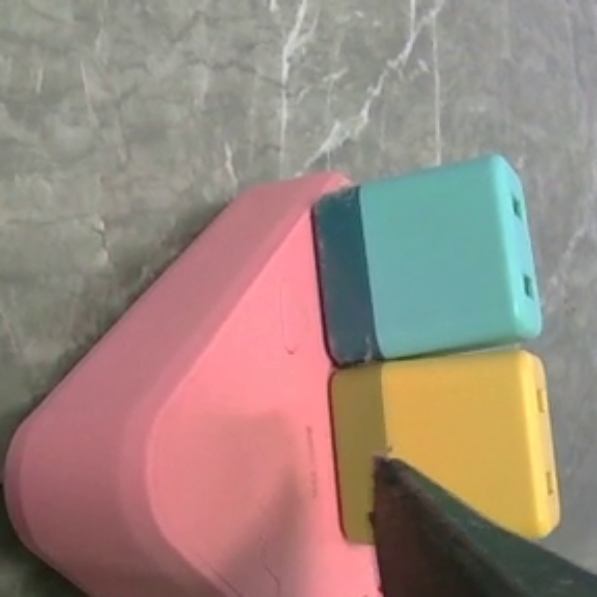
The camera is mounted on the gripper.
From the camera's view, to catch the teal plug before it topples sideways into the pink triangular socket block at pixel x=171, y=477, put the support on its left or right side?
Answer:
left
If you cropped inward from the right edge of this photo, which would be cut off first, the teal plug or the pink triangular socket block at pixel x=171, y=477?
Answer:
the teal plug
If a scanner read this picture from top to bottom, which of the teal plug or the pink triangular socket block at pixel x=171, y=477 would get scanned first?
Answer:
the teal plug
